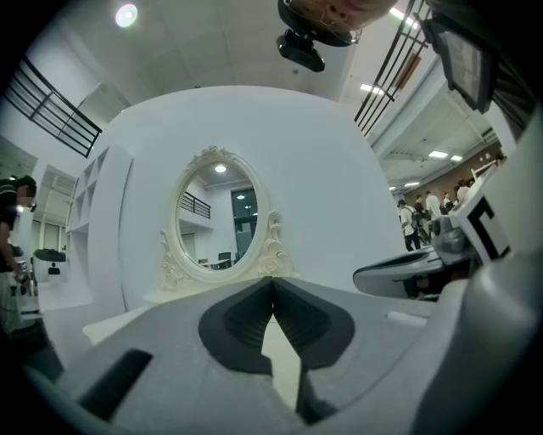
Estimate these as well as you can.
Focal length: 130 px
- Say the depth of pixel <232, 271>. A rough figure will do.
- Around 51 centimeters.
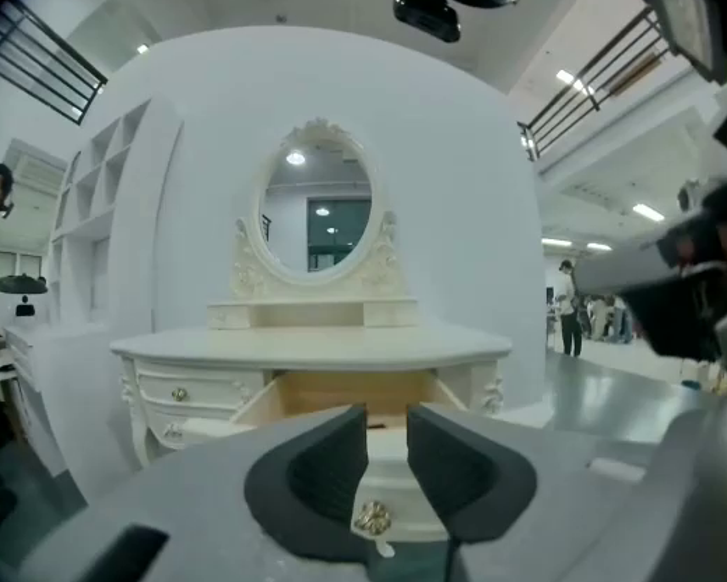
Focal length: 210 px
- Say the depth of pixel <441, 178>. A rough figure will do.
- Around 82 centimeters.
